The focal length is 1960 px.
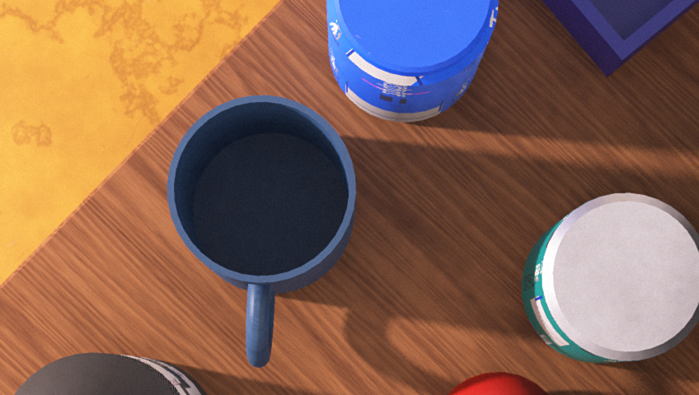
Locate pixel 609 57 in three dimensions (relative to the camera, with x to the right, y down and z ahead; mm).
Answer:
(125, -67, 941)

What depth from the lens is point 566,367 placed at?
3.157 ft

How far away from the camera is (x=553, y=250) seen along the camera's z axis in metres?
0.859

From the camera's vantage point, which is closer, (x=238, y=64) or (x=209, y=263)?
(x=209, y=263)

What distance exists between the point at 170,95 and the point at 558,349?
85.9cm

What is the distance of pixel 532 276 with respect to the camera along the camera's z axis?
2.963 ft

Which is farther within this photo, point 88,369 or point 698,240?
point 698,240

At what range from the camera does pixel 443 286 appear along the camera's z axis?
96.6cm

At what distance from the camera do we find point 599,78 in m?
0.976

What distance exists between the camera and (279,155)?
96.8cm

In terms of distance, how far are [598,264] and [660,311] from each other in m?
0.034

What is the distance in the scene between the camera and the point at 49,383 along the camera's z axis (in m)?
0.757

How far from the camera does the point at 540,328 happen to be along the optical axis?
0.933 meters

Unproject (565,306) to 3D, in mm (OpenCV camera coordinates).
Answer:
(94, 48, 855)

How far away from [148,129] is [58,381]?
0.997 meters

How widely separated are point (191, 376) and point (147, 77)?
815mm

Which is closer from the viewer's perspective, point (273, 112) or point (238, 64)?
point (273, 112)

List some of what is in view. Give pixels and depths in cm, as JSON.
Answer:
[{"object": "mug", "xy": [263, 202], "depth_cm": 96.5}]
